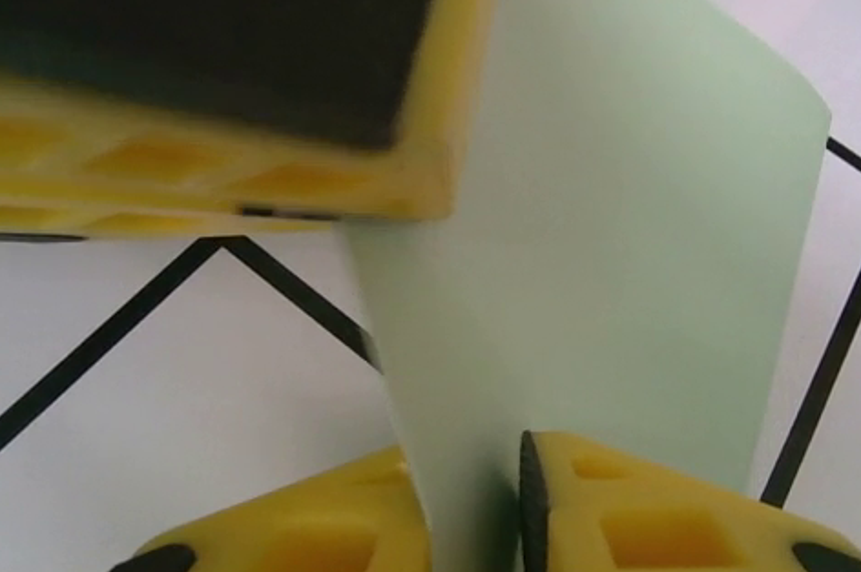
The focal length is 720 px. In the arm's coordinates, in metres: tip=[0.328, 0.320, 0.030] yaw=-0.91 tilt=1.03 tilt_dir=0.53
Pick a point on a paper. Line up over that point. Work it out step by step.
Paper: pixel (599, 292)
Going straight down, the gripper lands at: (465, 499)
Gap right in the image ~ 0.024 m
Gap up in the image ~ 0.034 m
Image right, in the arm's axes = (cos(yaw), sin(yaw)) = (cos(-0.91), sin(-0.91)) = (0.614, -0.790)
Image up, in the arm's axes = (-sin(yaw), cos(yaw)) = (0.790, 0.614)
Move = gap right * image right + gap up * image up = 0.024 * (0.614, -0.790) + 0.034 * (0.790, 0.614) = (0.042, 0.002) m
Goal = tip + move = (0.328, 0.320) + (0.042, 0.002) = (0.370, 0.322) m
Distance to move = sqrt(0.042**2 + 0.002**2) = 0.042 m
Lined up already (within 0.02 m)? 0.042 >= 0.02, so no
